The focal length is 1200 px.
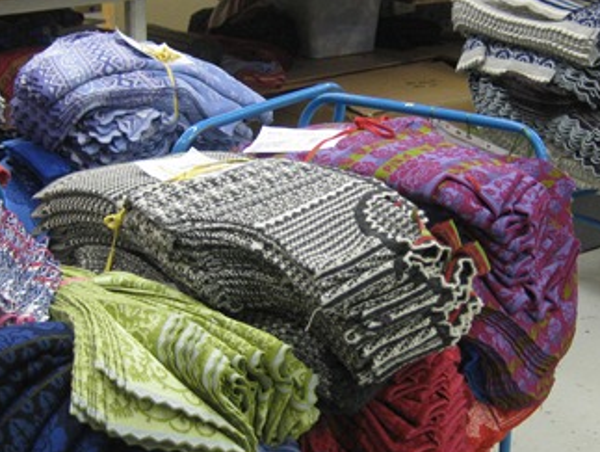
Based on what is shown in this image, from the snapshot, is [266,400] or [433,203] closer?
[266,400]

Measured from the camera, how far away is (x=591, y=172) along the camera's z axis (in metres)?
2.99

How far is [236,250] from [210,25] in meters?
3.29

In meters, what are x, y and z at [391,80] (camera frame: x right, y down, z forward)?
(0.32, -0.50, 4.15)

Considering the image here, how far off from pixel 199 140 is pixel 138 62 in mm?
181

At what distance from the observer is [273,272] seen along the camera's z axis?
1.35 meters

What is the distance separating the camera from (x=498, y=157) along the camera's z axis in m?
1.75

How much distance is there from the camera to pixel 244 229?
1.37m

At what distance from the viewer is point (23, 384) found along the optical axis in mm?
1201

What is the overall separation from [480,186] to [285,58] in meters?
2.74

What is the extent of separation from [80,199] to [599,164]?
5.65 ft

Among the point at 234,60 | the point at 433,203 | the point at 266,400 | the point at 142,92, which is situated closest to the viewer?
the point at 266,400

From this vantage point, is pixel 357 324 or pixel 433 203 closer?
pixel 357 324

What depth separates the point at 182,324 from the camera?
1279 millimetres

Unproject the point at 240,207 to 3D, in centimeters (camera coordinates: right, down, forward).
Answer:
(-7, -2, 141)

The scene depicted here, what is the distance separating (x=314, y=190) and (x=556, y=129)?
5.72ft

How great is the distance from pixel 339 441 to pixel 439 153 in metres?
0.43

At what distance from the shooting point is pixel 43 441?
1.16 metres

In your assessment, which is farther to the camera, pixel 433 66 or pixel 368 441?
pixel 433 66

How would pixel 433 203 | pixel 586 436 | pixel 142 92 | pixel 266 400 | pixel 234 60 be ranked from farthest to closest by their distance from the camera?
pixel 234 60 > pixel 586 436 > pixel 142 92 > pixel 433 203 > pixel 266 400

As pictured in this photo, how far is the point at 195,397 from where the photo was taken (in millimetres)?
1224

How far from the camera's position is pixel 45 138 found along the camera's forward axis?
214 centimetres

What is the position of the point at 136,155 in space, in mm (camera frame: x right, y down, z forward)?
(-288, -125, 2122)
